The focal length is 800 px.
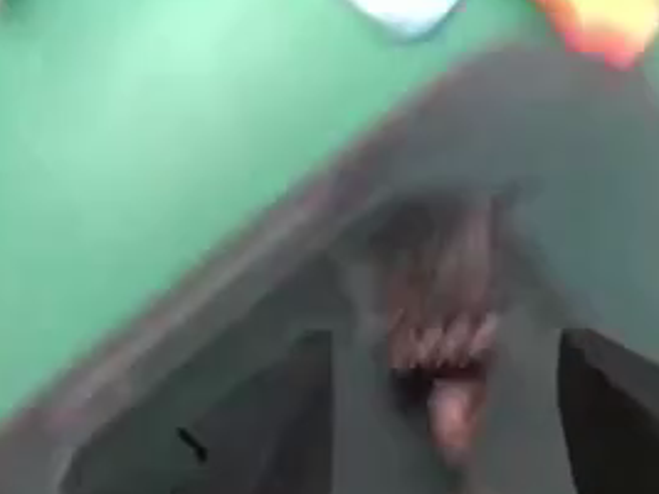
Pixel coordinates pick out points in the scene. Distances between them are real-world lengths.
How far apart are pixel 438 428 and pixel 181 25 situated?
102 mm

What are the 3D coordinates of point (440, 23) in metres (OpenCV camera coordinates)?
(0.025, -0.050, 0.177)

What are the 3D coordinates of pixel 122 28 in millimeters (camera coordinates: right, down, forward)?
(-44, -47, 172)

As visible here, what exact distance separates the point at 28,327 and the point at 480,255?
0.095 metres

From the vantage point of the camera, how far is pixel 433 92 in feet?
0.578

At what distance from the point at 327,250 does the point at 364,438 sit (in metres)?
0.040

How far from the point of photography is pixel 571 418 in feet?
0.323

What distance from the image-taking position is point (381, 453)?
16.8 cm

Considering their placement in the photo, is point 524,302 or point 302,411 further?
point 524,302

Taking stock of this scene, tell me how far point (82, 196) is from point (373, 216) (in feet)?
0.201

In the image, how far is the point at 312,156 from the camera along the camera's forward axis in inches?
6.86

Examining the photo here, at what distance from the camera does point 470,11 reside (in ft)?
0.585

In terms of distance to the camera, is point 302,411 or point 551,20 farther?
point 551,20

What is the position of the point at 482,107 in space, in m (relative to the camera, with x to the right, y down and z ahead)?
(0.034, -0.031, 0.177)

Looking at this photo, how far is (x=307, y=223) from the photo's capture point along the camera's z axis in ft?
0.564

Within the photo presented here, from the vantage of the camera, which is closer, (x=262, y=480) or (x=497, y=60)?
(x=262, y=480)

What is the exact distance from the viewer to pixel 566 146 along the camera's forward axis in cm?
17.9

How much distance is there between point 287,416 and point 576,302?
117 mm

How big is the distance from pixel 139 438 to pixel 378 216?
2.63 inches

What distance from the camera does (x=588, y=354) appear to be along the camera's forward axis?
0.094 metres

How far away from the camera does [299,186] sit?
17.3cm
